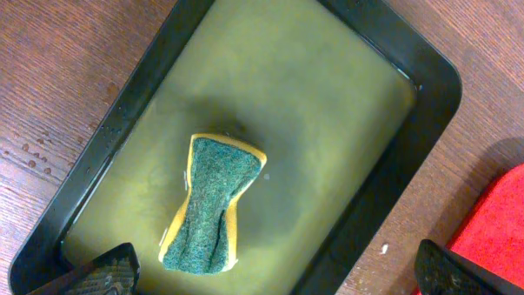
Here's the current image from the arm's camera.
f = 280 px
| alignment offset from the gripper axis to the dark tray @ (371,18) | 6.7 centimeters to the right, 7.3 centimeters up. |
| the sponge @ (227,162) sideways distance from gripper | 3.2 centimeters to the left. |
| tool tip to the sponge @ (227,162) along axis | 9.0 centimeters. |
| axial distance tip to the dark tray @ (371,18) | 15.2 centimeters. |
